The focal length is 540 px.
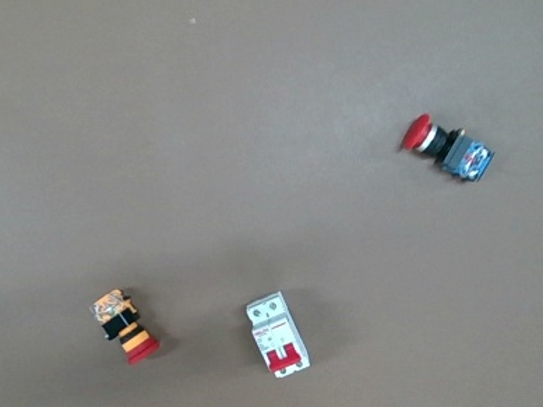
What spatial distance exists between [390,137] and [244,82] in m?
0.157

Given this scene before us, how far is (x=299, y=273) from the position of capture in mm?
567

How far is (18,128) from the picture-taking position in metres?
0.567

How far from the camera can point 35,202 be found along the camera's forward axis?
1.867 ft

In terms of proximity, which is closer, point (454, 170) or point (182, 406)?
point (454, 170)

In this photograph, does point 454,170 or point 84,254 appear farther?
point 84,254

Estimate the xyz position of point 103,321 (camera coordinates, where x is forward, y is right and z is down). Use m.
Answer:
(0.543, -0.173, 0.122)

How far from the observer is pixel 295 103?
22.04 inches

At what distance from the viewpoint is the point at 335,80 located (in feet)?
1.830

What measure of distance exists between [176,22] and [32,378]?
0.416 metres

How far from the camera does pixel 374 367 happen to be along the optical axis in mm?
568

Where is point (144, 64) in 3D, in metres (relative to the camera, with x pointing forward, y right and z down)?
(0.561, -0.131, -0.142)

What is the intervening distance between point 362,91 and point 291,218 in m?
0.146

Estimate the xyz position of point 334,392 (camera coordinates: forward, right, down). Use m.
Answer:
(0.571, 0.067, 0.204)

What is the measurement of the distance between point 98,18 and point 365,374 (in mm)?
464

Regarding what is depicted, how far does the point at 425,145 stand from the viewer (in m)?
0.529

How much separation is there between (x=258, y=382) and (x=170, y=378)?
0.096 m

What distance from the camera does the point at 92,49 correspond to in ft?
1.843

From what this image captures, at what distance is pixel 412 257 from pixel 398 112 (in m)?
0.148

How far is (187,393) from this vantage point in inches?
22.60
